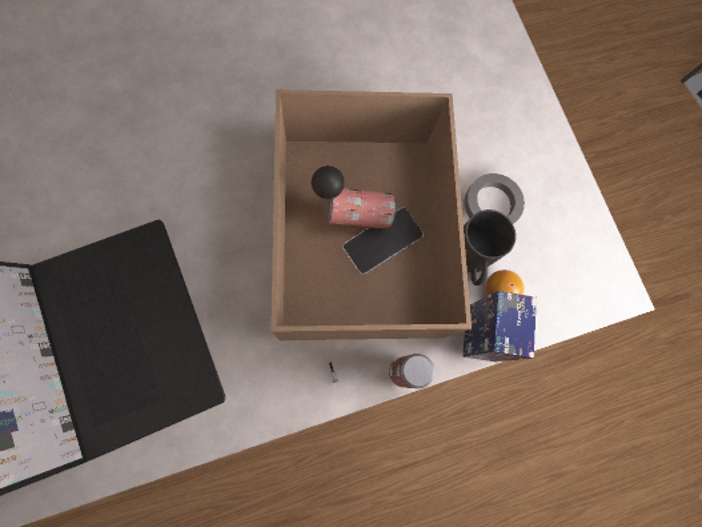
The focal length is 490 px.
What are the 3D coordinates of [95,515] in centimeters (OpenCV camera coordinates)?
(-82.1, 80.6, 157.7)

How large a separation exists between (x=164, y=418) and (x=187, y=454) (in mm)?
71

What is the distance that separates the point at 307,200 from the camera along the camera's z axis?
3.081 feet

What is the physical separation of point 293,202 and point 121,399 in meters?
0.458

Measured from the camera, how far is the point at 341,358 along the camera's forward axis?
0.878 metres

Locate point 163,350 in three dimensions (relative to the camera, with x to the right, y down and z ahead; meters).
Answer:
(-0.327, 0.149, 0.848)

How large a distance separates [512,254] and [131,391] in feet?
2.414

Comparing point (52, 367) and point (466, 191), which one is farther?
point (466, 191)

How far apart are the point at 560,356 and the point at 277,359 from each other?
1.311m

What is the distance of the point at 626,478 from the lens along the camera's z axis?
172.0 centimetres

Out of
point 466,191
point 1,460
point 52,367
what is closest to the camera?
point 1,460

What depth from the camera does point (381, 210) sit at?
86.5 cm

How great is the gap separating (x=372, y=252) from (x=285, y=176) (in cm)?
22.7

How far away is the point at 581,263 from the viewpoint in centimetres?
95.2

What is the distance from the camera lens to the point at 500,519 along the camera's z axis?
166.0cm

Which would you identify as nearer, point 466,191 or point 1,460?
point 1,460

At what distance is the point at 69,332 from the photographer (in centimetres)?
84.3

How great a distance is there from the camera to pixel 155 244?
0.889 metres

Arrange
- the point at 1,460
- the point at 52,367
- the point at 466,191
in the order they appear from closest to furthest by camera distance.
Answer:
the point at 1,460, the point at 52,367, the point at 466,191

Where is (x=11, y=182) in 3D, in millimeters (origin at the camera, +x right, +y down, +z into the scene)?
(-638, -154, 910)

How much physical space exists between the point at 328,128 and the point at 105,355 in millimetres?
567

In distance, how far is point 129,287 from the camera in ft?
2.849
